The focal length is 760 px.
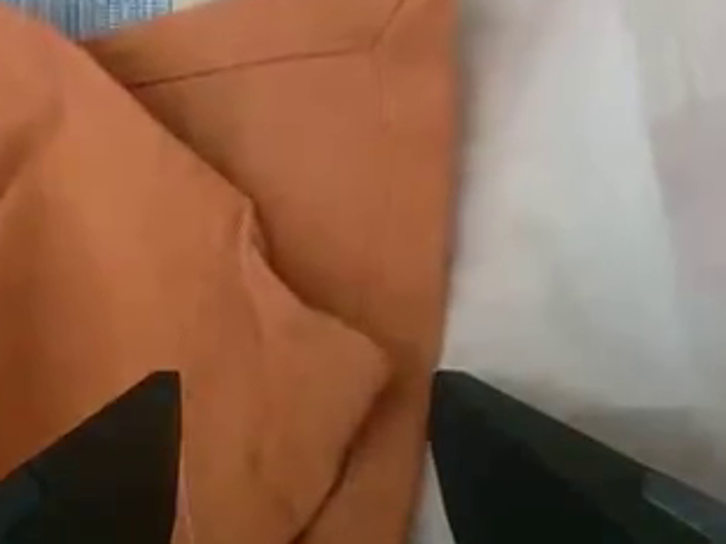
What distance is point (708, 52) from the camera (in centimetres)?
10.2

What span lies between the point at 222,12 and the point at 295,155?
0.035 m

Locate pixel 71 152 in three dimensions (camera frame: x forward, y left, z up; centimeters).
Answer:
(15.6, 6.3, 2.6)

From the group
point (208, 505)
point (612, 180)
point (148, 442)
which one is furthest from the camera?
point (208, 505)

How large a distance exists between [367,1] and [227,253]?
48 mm

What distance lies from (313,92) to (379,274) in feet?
0.110

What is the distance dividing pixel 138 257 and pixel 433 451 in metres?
0.068

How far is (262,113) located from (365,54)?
22 millimetres

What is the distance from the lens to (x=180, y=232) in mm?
137

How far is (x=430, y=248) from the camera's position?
0.116 m

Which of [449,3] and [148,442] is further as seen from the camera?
[449,3]

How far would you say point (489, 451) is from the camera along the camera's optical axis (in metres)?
0.090

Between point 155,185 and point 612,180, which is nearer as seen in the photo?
point 612,180

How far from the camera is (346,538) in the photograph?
0.118 m

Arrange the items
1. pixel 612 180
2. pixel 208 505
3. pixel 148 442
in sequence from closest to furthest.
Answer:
pixel 148 442, pixel 612 180, pixel 208 505

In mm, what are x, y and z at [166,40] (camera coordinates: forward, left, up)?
(148, 40, 47)

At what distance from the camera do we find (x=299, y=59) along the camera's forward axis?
0.130m

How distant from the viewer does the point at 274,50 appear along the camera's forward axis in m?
0.133

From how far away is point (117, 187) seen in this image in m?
0.146

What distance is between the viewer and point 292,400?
0.403 ft

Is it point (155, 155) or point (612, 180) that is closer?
point (612, 180)

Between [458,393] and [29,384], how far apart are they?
0.092 meters

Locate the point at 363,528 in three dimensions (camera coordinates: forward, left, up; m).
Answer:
(0.118, 0.000, -0.039)
